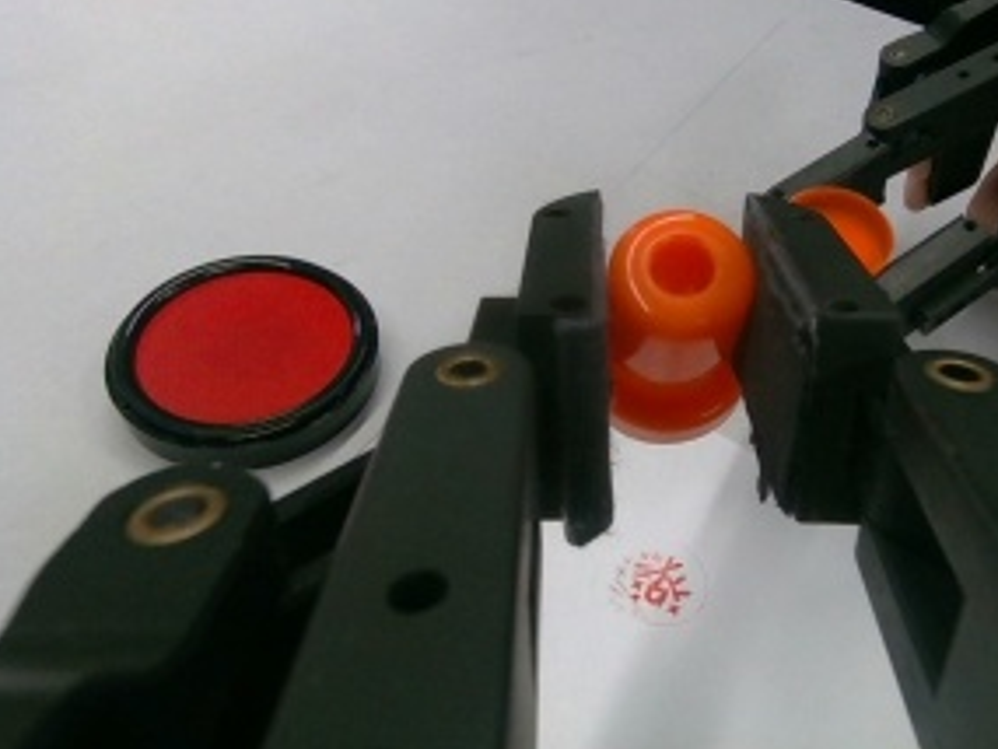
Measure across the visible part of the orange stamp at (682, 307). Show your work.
Actual size: about 3.1 cm
Edges: (682, 211), (682, 439)
Size in the image = 439 - 211 = 228 px
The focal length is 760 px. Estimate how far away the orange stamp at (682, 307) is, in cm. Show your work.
Depth = focal length * actual size / size in the image = 760 * 3.1 / 228 = 10.3 cm
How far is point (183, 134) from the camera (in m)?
0.281
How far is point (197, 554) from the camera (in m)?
0.053
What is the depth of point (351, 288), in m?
0.224
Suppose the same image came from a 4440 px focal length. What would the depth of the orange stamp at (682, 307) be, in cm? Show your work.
Depth = focal length * actual size / size in the image = 4440 * 3.1 / 228 = 60.4 cm
